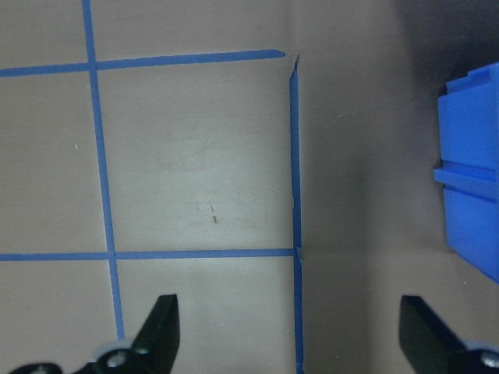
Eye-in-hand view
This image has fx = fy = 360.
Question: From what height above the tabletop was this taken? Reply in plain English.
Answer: The camera is 17.1 in above the tabletop.

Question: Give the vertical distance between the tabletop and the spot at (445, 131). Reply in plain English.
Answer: Relative to the tabletop, the height of the spot at (445, 131) is 0.7 in.

